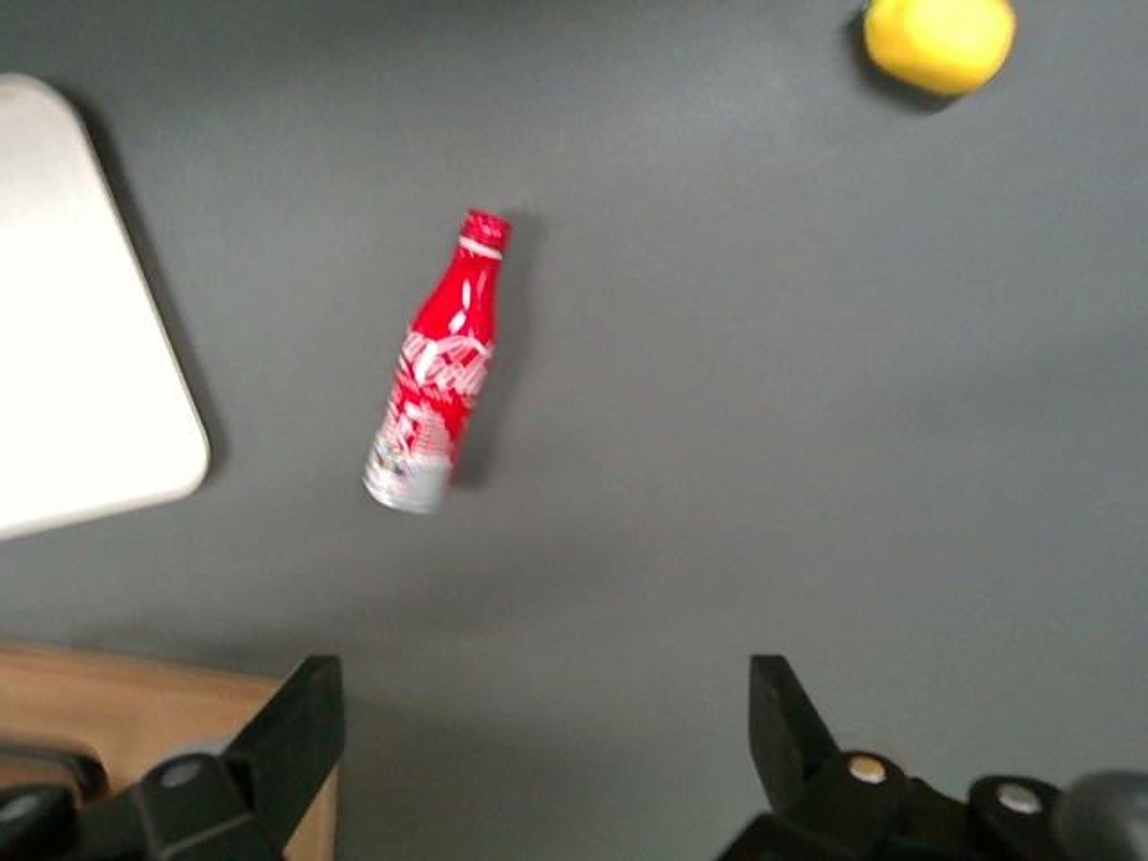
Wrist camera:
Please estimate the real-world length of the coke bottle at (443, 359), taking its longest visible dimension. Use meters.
about 0.190 m
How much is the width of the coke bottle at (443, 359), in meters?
about 0.052 m
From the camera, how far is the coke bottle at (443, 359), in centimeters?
about 40.4 cm
